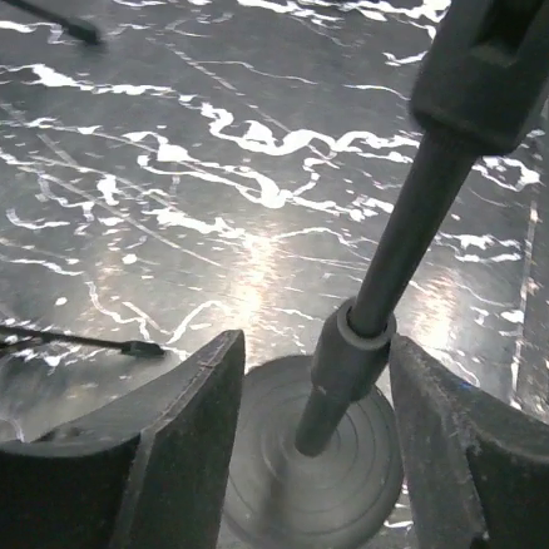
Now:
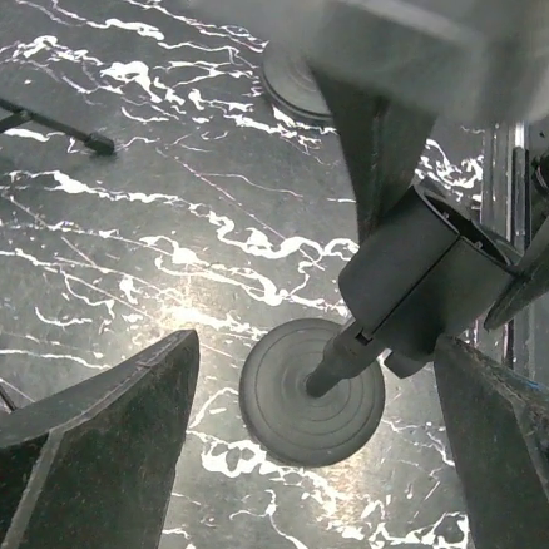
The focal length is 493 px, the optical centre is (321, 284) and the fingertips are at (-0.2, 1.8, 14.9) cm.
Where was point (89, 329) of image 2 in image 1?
[64, 232]
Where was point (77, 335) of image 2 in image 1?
[50, 239]
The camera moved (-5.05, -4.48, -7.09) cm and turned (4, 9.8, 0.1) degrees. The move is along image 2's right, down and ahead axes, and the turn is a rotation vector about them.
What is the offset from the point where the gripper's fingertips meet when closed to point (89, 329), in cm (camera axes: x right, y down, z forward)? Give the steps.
Match in image 1: (64, 232)
Lens distortion: small
With the camera's turn undone = (64, 232) rotated by (-4, -9.8, -0.1) degrees = (-53, 263)
Shift in x = -53 - 89 = -142 px
Pixels from centre = -53 - 321 = -374 px
Depth = (focal length * move right - pixels from centre * move ahead) / shift = (493 * (-5.05) - (-374) * (-7.09)) / (-142) = (-2489.65 - 2651.66) / (-142) = -5141.31 / (-142) = 36.2 cm
Right of the camera: about -17.2 cm
Down from the camera: about 3.3 cm
Offset = (right, down, depth) - fingertips = (-17.2, 3.3, 36.2) - (-0.2, 1.8, 14.9) = (-17.0, 1.5, 21.3) cm
Would the fingertips close on that exact spot? no
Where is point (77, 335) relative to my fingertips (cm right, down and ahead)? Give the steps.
Match in image 1: (50, 239)
Lens distortion: small
With the camera's turn undone = (50, 239) rotated by (-4, -9.8, -0.1) degrees = (-71, 271)
Shift in x = -71 - 77 = -148 px
Pixels from centre = -71 - 321 = -392 px
Depth = (focal length * move right - pixels from centre * move ahead) / shift = (493 * (-5.05) - (-392) * (-7.09)) / (-148) = (-2489.65 - 2779.28) / (-148) = -5268.93 / (-148) = 35.6 cm
Right of the camera: about -17.8 cm
Down from the camera: about 3.7 cm
Offset = (right, down, depth) - fingertips = (-17.8, 3.7, 35.6) - (-0.2, 1.8, 14.9) = (-17.6, 1.9, 20.7) cm
Would the fingertips close on that exact spot? no
